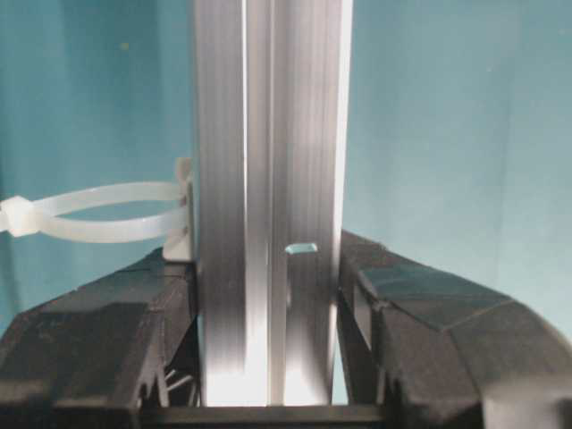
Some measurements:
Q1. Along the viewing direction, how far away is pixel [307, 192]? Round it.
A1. Roughly 12 cm

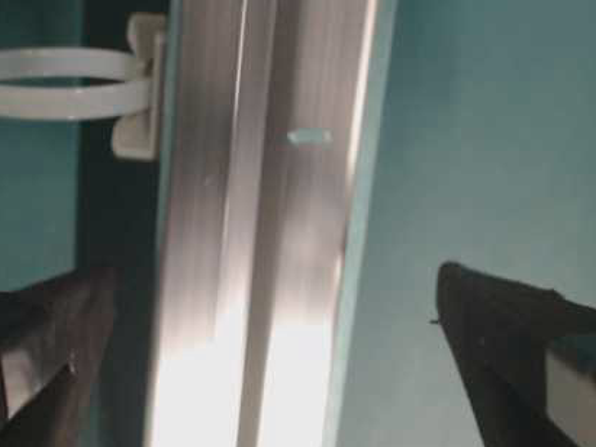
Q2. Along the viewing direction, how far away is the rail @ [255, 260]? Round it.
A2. Roughly 15 cm

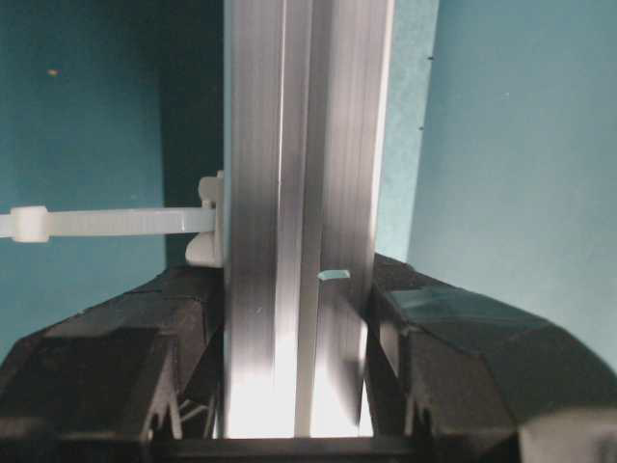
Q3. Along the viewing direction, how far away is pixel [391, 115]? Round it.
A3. Roughly 17 cm

